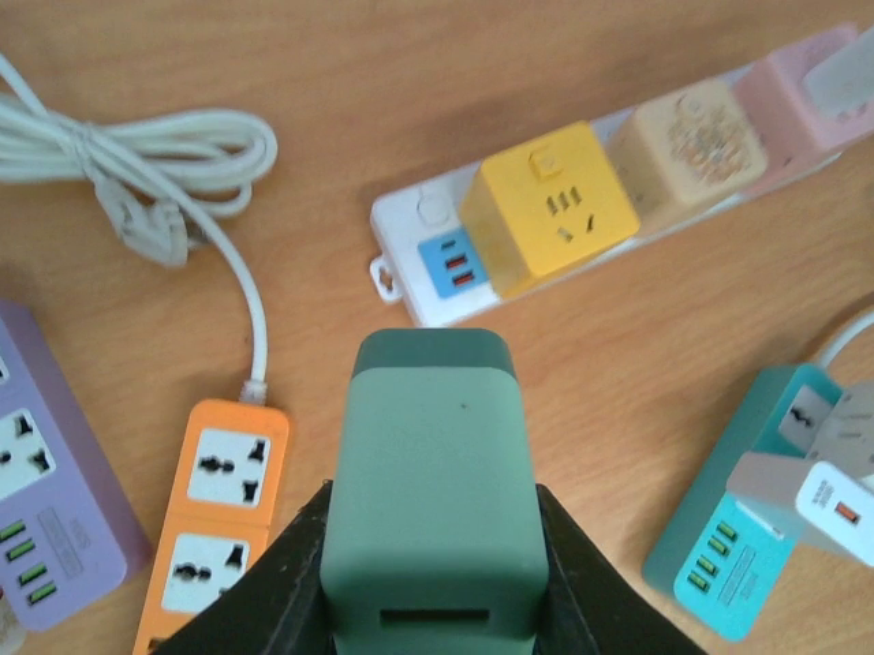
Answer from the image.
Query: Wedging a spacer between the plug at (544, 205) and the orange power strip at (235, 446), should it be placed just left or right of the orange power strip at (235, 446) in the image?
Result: Right
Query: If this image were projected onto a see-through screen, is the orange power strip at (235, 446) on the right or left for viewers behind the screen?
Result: Right
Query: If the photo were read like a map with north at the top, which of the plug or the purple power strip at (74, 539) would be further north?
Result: The plug
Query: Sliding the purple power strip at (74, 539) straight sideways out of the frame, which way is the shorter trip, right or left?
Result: Left
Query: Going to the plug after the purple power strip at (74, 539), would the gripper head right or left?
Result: Right
